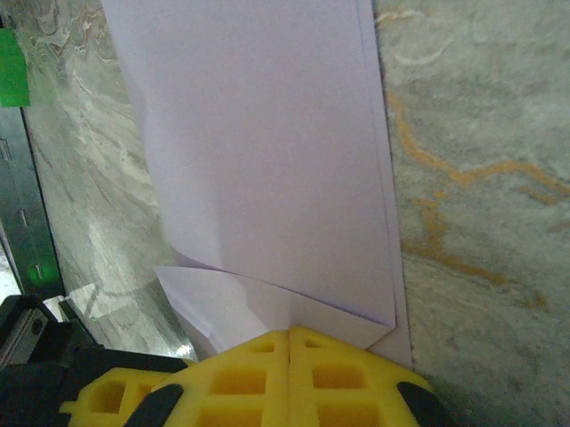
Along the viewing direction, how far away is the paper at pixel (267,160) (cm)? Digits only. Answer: 8.2
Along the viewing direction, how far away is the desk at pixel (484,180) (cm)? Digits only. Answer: 4.9
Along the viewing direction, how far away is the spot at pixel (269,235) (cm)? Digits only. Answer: 9.0
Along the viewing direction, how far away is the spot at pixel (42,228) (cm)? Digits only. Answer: 38.8
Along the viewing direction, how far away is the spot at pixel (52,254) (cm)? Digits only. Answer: 41.3
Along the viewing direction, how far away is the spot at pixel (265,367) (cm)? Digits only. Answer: 7.0
